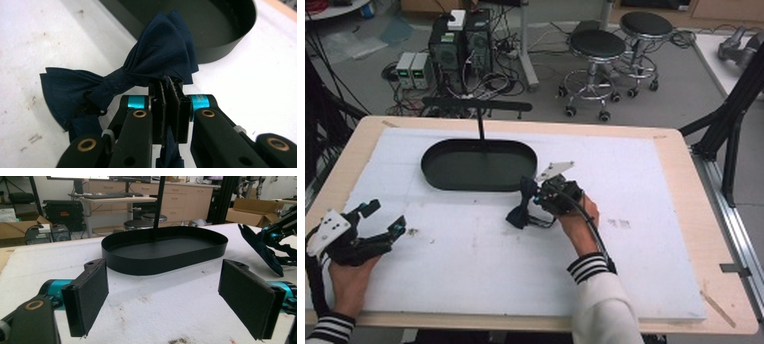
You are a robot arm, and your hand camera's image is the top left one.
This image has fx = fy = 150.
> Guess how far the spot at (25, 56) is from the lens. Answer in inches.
5.9 in
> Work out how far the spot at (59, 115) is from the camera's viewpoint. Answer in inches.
3.9 in
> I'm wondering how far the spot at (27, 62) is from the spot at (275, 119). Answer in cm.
25.0 cm
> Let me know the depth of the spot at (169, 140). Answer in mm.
82 mm
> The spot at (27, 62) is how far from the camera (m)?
0.147 m
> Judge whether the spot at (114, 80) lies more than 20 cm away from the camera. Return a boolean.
False
